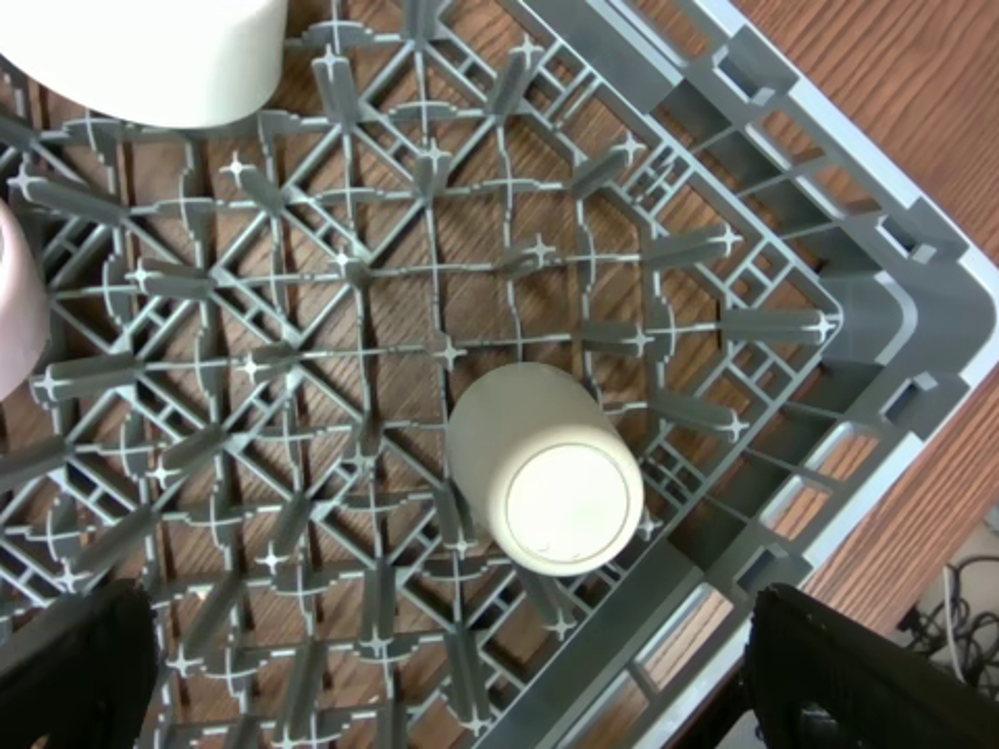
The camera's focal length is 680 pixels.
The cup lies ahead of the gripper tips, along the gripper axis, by 5.2 in.
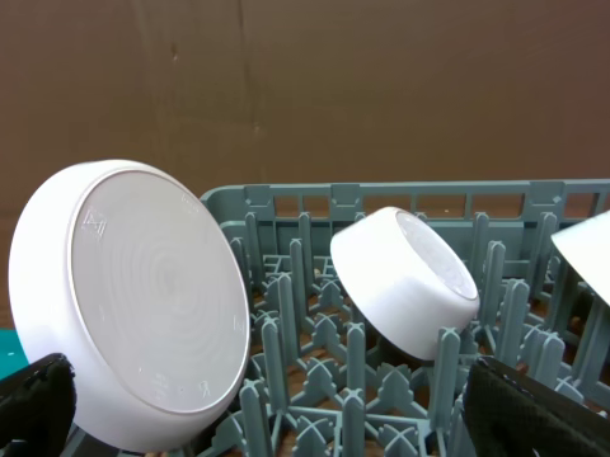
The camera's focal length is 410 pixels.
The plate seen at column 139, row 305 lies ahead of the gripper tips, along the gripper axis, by 4.6 in.
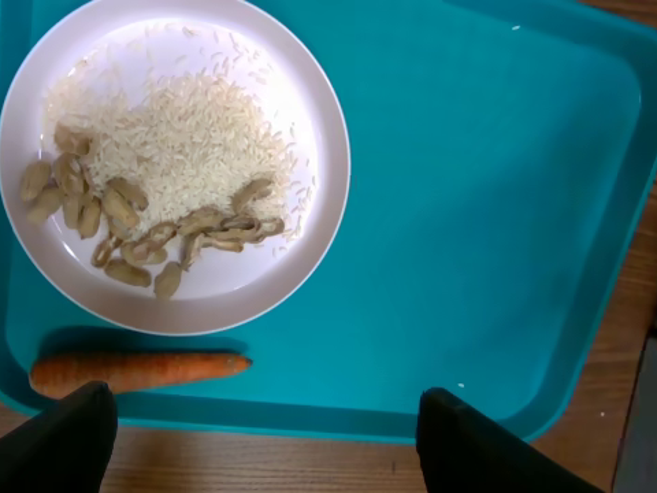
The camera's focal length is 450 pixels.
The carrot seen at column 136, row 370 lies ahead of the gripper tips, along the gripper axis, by 5.3 in.
